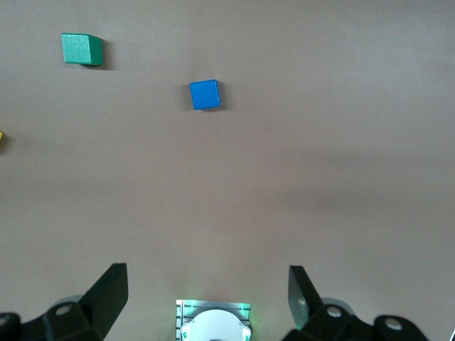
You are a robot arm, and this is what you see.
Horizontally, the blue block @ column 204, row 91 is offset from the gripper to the left.
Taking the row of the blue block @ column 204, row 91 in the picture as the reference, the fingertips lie below it.
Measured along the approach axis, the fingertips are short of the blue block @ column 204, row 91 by 0.37 m.
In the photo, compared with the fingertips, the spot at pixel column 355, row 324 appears lower.
